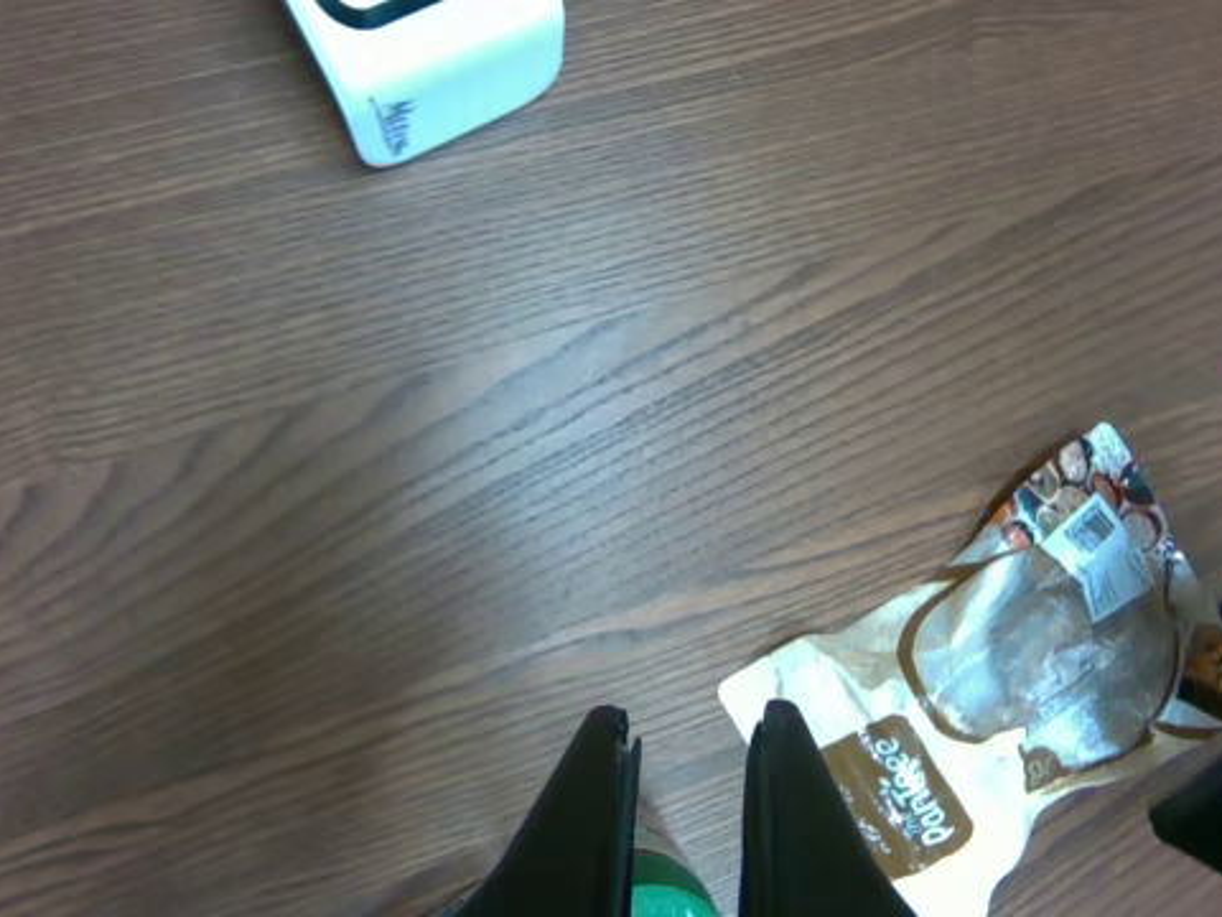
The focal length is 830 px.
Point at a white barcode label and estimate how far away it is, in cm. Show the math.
Pixel: (1090, 546)
Edge pixels: (1070, 518), (1128, 602)
Size in pixels = √((1128 - 1070)² + (602 - 518)²) = 102 px
True size ≈ 4.8 cm
Distance = focal length × true size / size in pixels = 830 × 4.8 / 102 = 39.1 cm
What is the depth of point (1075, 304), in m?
0.41
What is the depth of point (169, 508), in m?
0.31
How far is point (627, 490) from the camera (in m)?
0.35
